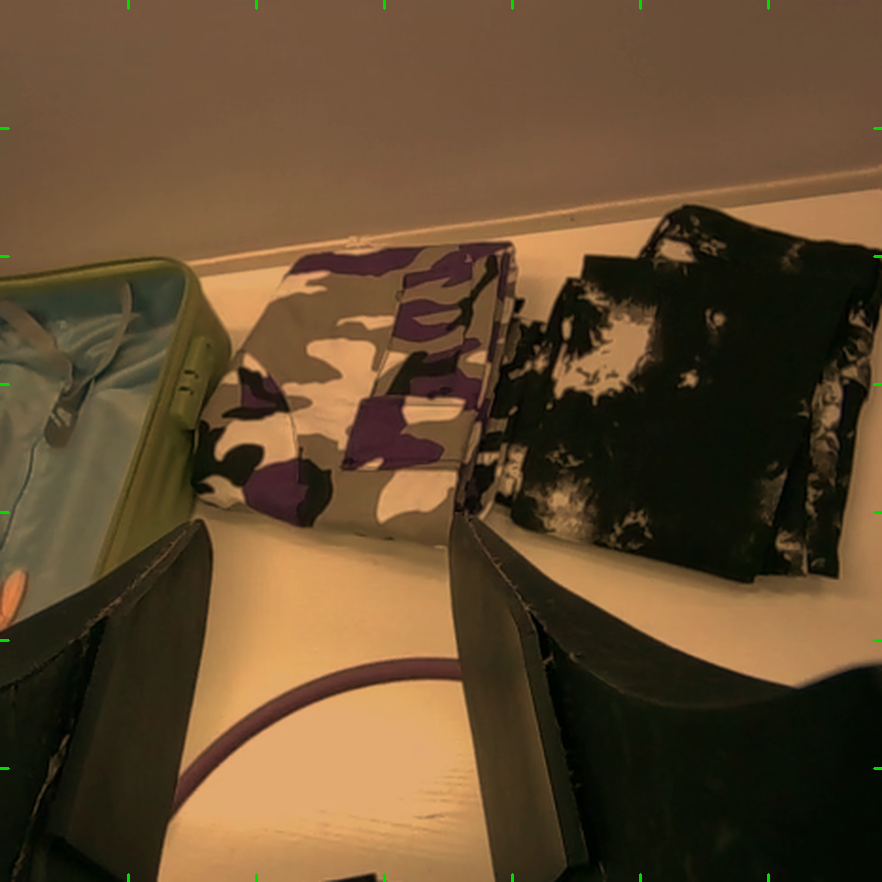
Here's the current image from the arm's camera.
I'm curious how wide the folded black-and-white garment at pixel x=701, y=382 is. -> 9.7 inches
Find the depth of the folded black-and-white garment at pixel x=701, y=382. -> 21.4 inches
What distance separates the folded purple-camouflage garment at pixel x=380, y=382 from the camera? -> 25.0 inches
